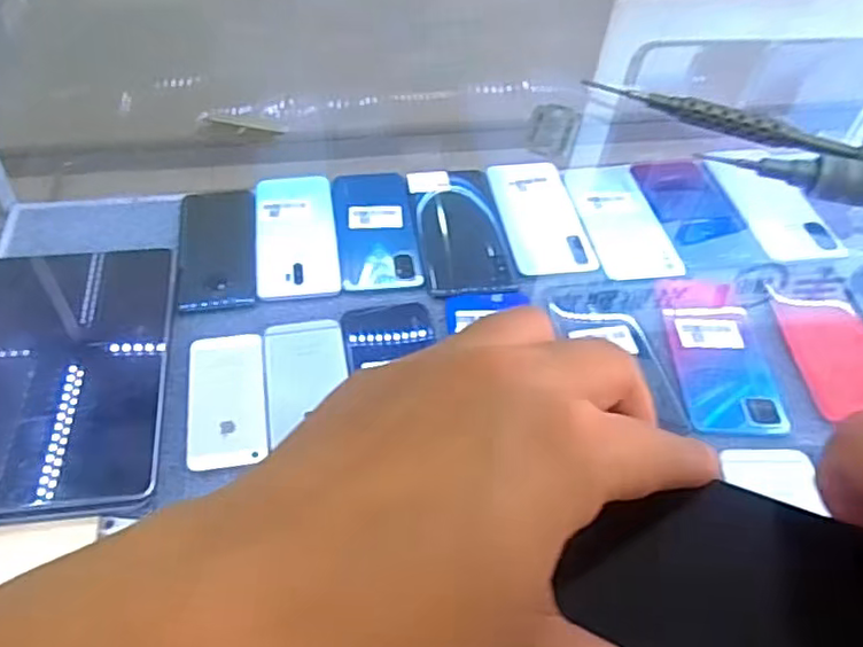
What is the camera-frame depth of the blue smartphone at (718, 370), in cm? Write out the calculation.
Edges: (711, 308), (742, 435)
Actual span across the view ~ 10.6 cm
Span in pixels = sqrt((742 - 711)**2 + (435 - 308)**2) = 131 px
Focal length ~ 700 px
Distance = focal length * actual span / span in pixels = 700 * 10.6 / 131 = 56.6 cm
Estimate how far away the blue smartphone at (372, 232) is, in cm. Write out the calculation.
Edges: (371, 174), (384, 290)
Actual span across the view ~ 11.3 cm
Span in pixels = sqrt((384 - 371)**2 + (290 - 174)**2) = 117 px
Distance = focal length * actual span / span in pixels = 700 * 11.3 / 117 = 67.6 cm
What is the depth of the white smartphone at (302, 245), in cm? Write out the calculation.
Edges: (297, 177), (297, 298)
Actual span across the view ~ 11.6 cm
Span in pixels = 298 - 177 = 121 px
Distance = focal length * actual span / span in pixels = 700 * 11.6 / 121 = 67.1 cm
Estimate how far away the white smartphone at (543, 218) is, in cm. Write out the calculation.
Edges: (522, 163), (560, 274)
Actual span across the view ~ 11.5 cm
Span in pixels = sqrt((560 - 522)**2 + (274 - 163)**2) = 117 px
Distance = focal length * actual span / span in pixels = 700 * 11.5 / 117 = 68.8 cm
